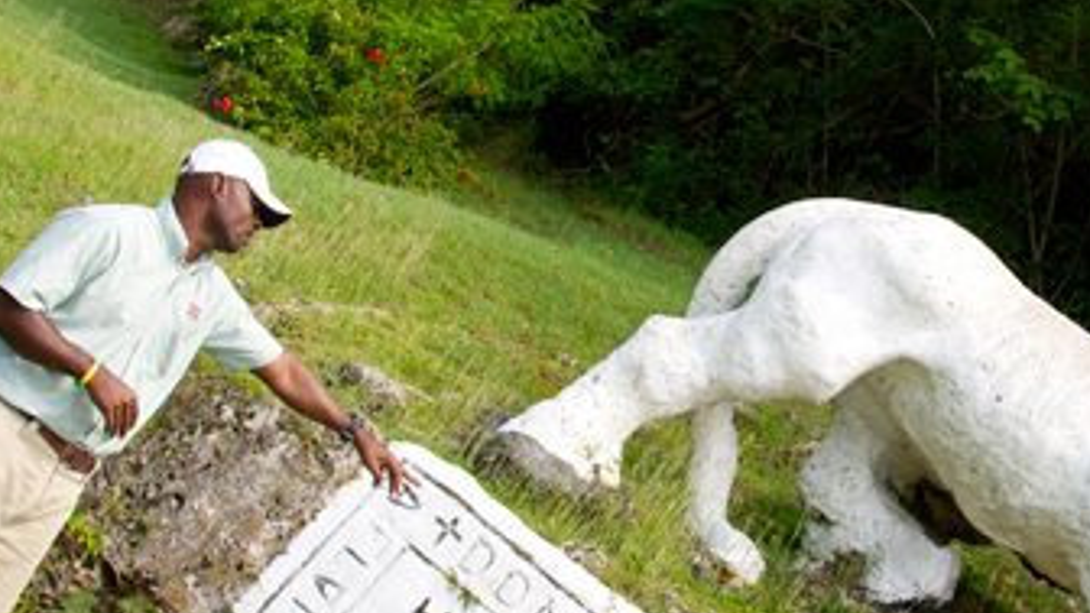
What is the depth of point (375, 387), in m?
4.89
